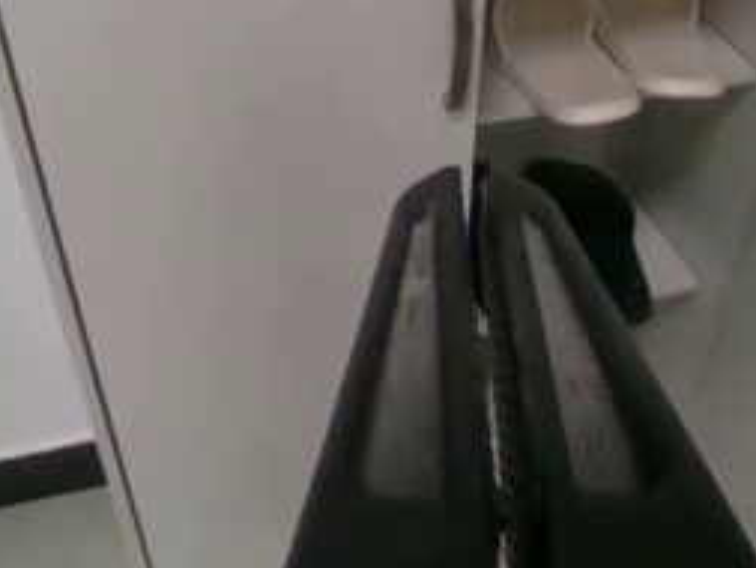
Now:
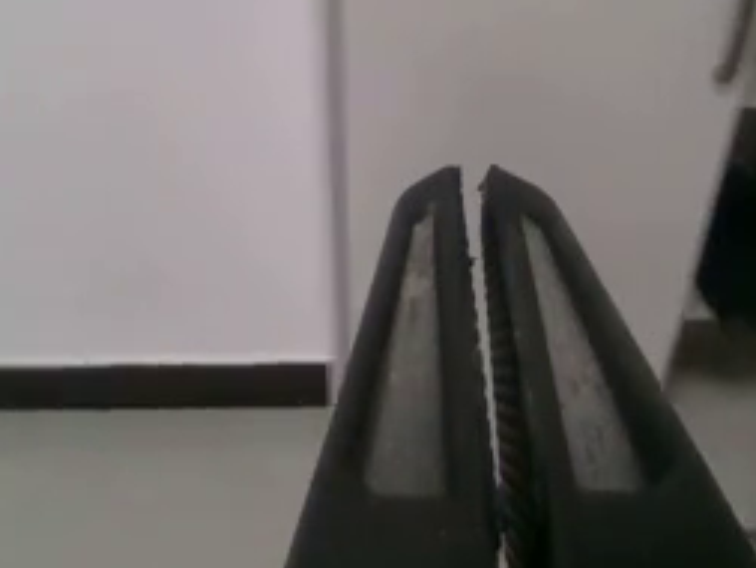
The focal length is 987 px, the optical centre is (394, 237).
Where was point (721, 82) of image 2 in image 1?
[452, 108]
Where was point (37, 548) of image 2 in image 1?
out of view
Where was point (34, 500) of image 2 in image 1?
out of view
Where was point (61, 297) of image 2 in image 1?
out of view
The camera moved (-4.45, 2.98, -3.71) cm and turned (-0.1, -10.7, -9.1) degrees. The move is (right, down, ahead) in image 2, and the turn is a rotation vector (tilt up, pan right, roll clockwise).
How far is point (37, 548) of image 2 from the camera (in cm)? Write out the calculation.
In image 1: out of view, so can't triangulate
Depth by eye ≈ 93.7 cm
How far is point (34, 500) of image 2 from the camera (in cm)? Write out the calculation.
In image 1: out of view, so can't triangulate
Depth by eye ≈ 97.2 cm
